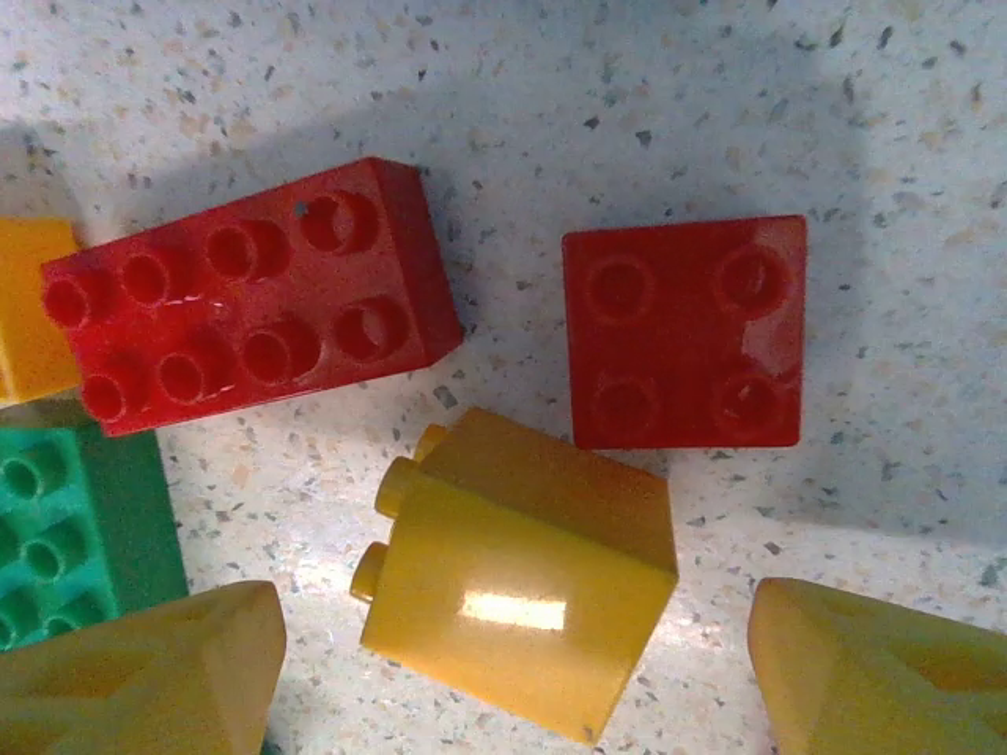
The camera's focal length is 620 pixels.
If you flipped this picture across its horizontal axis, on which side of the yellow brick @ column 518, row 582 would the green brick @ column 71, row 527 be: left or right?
left

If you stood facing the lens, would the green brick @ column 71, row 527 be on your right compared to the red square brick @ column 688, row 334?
yes

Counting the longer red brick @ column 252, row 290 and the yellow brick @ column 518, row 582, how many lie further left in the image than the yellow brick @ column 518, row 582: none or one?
one

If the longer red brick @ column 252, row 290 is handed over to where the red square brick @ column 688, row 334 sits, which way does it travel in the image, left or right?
right

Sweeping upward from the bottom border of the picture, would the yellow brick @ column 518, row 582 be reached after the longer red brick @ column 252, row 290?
no

